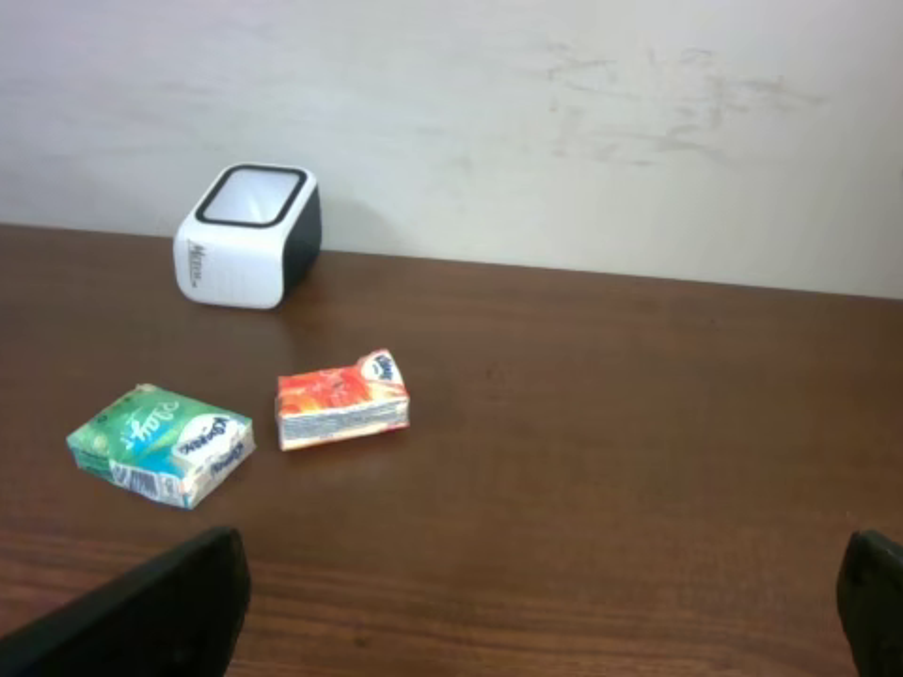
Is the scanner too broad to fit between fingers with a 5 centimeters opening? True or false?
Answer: True.
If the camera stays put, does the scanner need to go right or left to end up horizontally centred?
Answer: Right.
